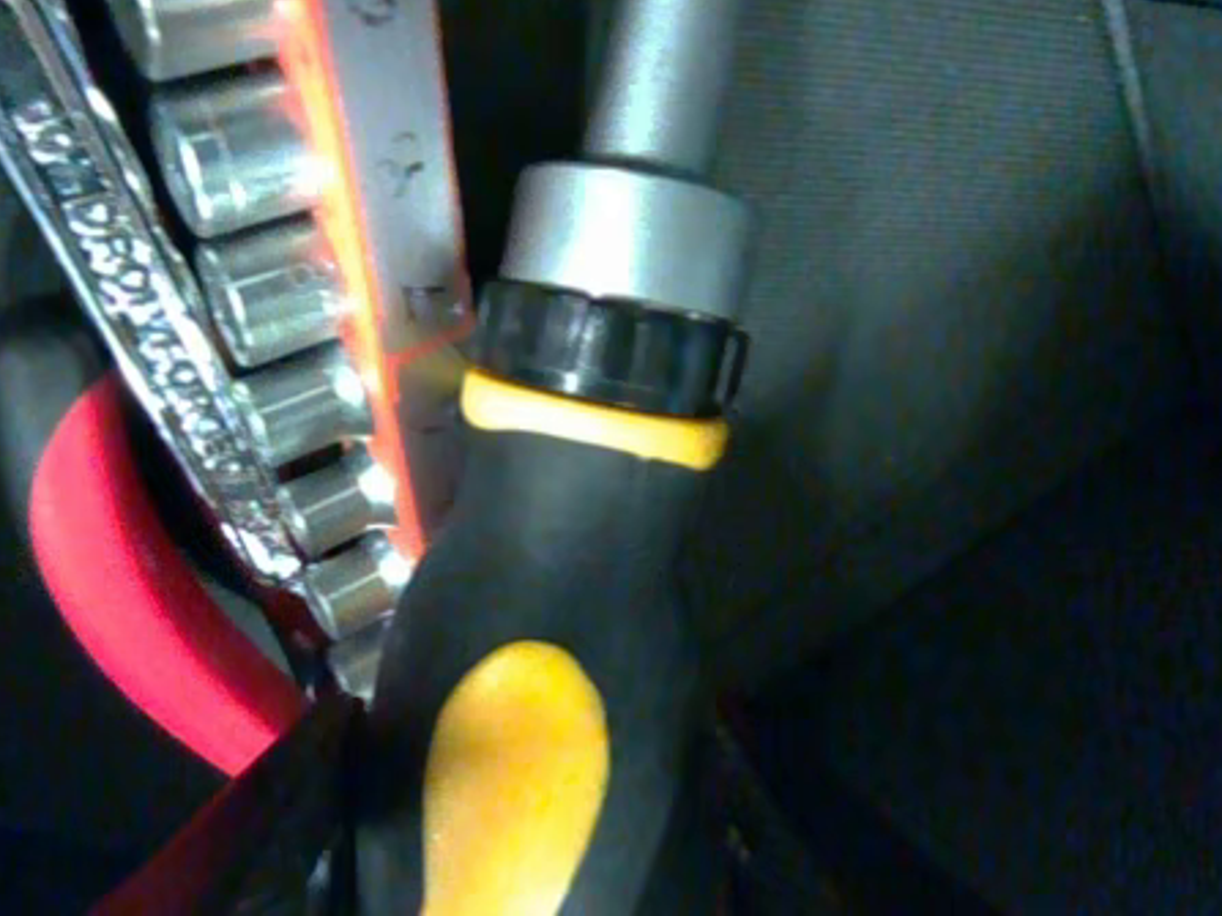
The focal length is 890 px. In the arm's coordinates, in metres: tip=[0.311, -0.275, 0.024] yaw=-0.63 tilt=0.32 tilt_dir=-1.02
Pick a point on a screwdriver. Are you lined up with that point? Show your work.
Screwdriver: pixel (531, 720)
Going straight down, the gripper lands at: (470, 556)
Error right in the picture ~ -0.004 m
Error up in the picture ~ 0.019 m, ignoring height (the point only appears below the landing spot because of the viewpoint)
Picture right, in the arm's axes = (cos(yaw), sin(yaw)) = (cos(-0.63), sin(-0.63)) = (0.808, -0.589)
Picture up, in the arm's axes = (-sin(yaw), cos(yaw)) = (0.589, 0.808)
Move = error right * picture right + error up * picture up = -0.004 * (0.808, -0.589) + 0.019 * (0.589, 0.808) = (0.008, 0.018) m
Goal = tip + move = (0.311, -0.275) + (0.008, 0.018) = (0.319, -0.257) m
Length of the move = sqrt(0.008**2 + 0.018**2) = 0.01970 m
Lined up (within 0.02 m)? 0.01970 < 0.02, so yes
